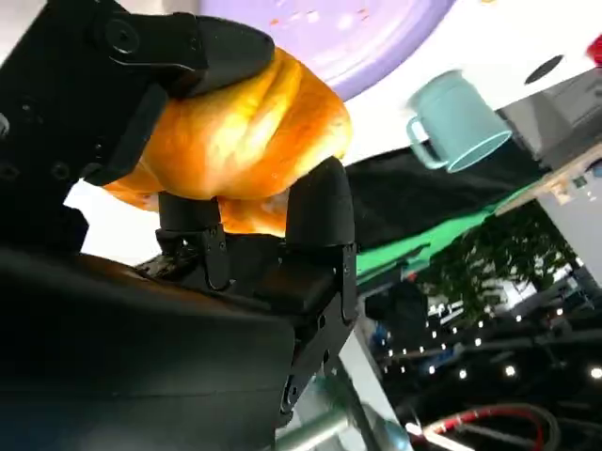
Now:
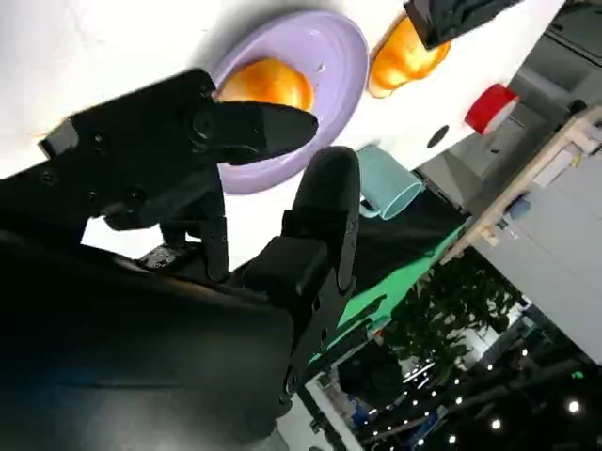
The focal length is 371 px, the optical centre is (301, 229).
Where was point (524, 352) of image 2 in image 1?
[559, 312]
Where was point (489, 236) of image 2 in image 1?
[560, 192]
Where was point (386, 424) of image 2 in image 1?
[402, 347]
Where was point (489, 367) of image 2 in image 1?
[518, 319]
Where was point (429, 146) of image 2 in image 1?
[527, 82]
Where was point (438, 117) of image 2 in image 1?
[553, 44]
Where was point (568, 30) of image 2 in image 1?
out of view
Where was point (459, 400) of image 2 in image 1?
[478, 342]
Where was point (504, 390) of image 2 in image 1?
[528, 342]
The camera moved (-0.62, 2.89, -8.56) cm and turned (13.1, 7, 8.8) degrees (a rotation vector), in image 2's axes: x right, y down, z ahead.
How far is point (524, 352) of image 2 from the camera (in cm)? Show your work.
Same point in image 1: (559, 312)
Lens distortion: small
Corrected for the turn = (559, 312) rotated by (-13.1, -7, -8.8) degrees = (526, 359)
Parallax in y = 359 - 352 = 7 px, too small to triangulate
Depth ≈ 438.7 cm
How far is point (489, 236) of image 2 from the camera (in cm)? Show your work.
Same point in image 1: (560, 192)
Lens distortion: small
Corrected for the turn = (560, 192) rotated by (-13.1, -7, -8.8) degrees = (494, 244)
Parallax in y = 244 - 236 = 8 px, too small to triangulate
Depth ≈ 221.2 cm
